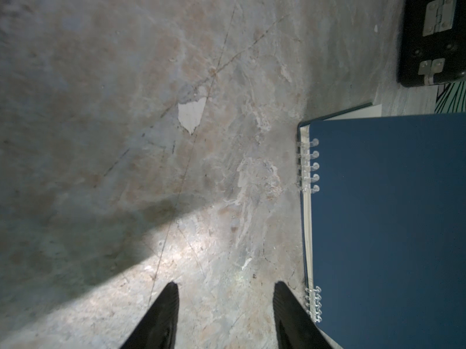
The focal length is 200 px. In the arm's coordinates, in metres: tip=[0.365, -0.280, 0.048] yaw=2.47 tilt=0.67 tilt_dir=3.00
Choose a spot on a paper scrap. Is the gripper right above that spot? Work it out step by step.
Paper scrap: pixel (190, 117)
Where the gripper would land: (193, 253)
Offset right in the picture: about -0.001 m
Offset up in the picture: about 0.080 m
Picture right, in the arm's axes = (cos(yaw), sin(yaw)) = (cos(2.47), sin(2.47)) = (-0.783, 0.622)
Picture up, in the arm's axes = (-sin(yaw), cos(yaw)) = (-0.622, -0.783)
Move = offset right * picture right + offset up * picture up = -0.001 * (-0.783, 0.622) + 0.080 * (-0.622, -0.783) = (-0.049, -0.063) m
New position = tip + move = (0.365, -0.280) + (-0.049, -0.063) = (0.316, -0.343) m
Distance to move = sqrt((-0.049)^2 + (-0.063)^2) = 0.080 m
Lined up (within 0.02 m)? 0.080 >= 0.02, so no
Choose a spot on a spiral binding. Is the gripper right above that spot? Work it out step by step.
Spiral binding: pixel (308, 163)
Where the gripper would land: (193, 253)
Offset right in the picture: about 0.107 m
Offset up in the picture: about 0.050 m
Picture right, in the arm's axes = (cos(yaw), sin(yaw)) = (cos(2.47), sin(2.47)) = (-0.783, 0.622)
Picture up, in the arm's axes = (-sin(yaw), cos(yaw)) = (-0.622, -0.783)
Move = offset right * picture right + offset up * picture up = 0.107 * (-0.783, 0.622) + 0.050 * (-0.622, -0.783) = (-0.115, 0.027) m
New position = tip + move = (0.365, -0.280) + (-0.115, 0.027) = (0.250, -0.253) m
Distance to move = sqrt((-0.115)^2 + 0.027^2) = 0.118 m
Lined up (within 0.02 m)? 0.118 >= 0.02, so no
